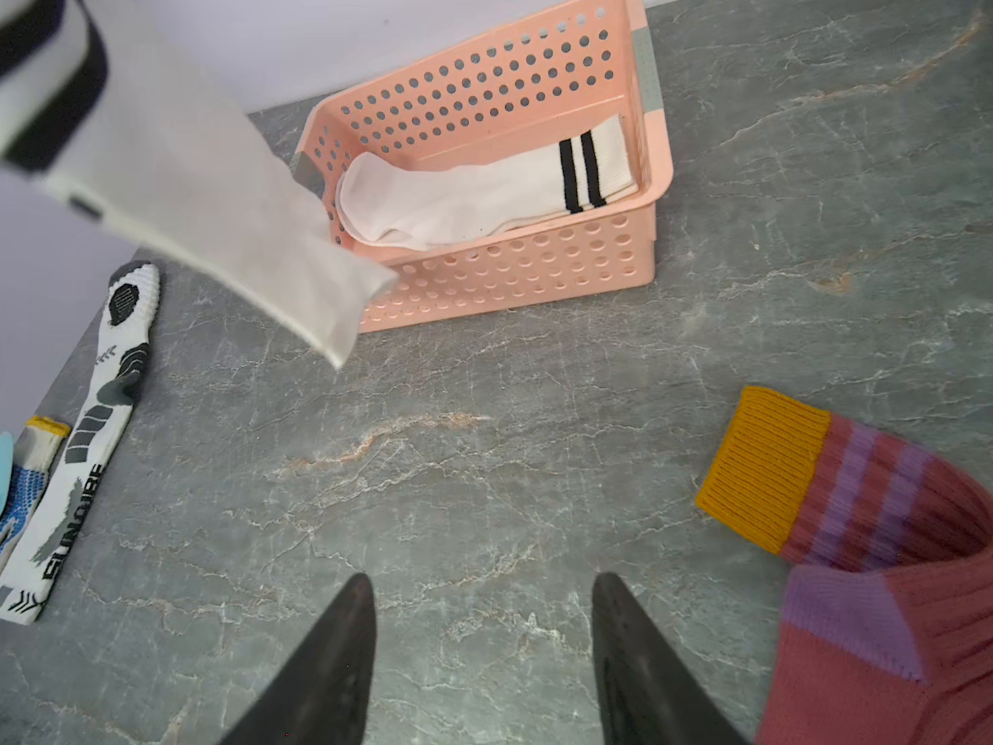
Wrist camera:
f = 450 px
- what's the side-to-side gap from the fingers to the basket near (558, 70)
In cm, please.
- The left/right gap between the gripper fingers and the basket near (558, 70) measures 6.0 cm to the right.
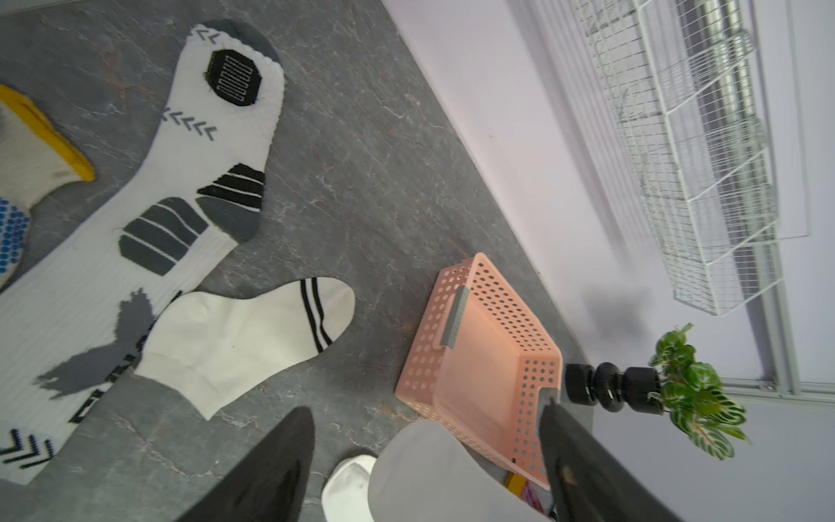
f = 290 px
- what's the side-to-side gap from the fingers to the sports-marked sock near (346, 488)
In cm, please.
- The left/right gap between the gripper fingers and the sports-marked sock near (346, 488) measures 7.9 cm to the left.
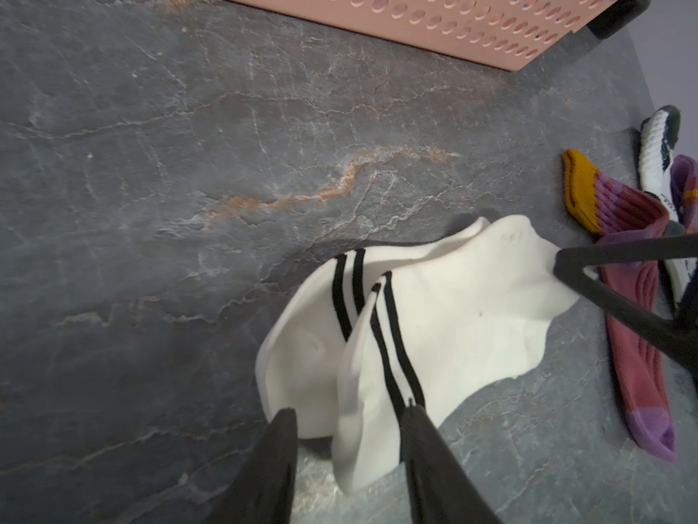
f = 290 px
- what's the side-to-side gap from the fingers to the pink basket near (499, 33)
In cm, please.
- The left/right gap between the gripper fingers and the pink basket near (499, 33) measures 11.4 cm to the right.
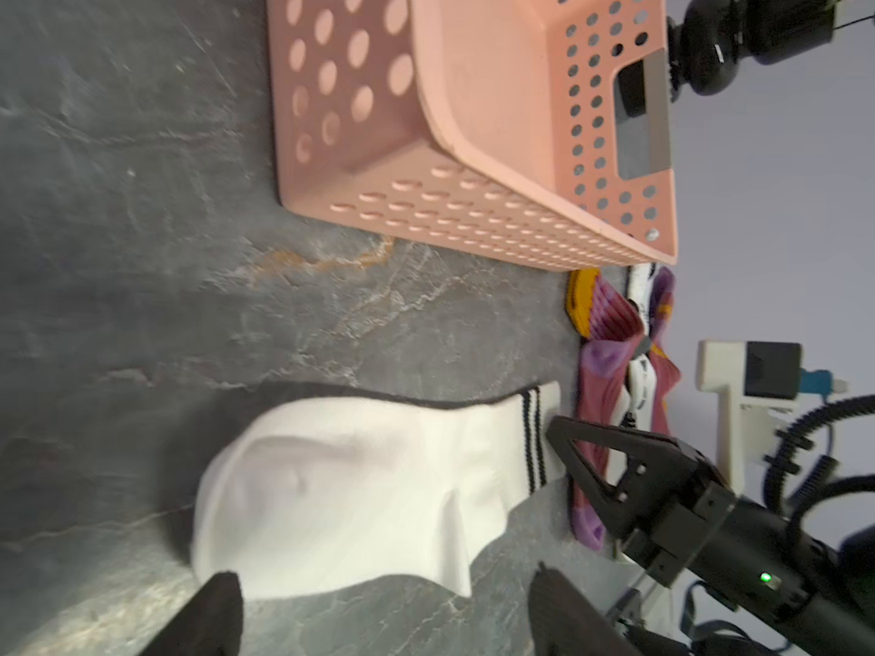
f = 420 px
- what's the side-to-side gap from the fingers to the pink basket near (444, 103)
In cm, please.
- The left/right gap between the gripper fingers and the pink basket near (444, 103) measures 1.6 cm to the right.
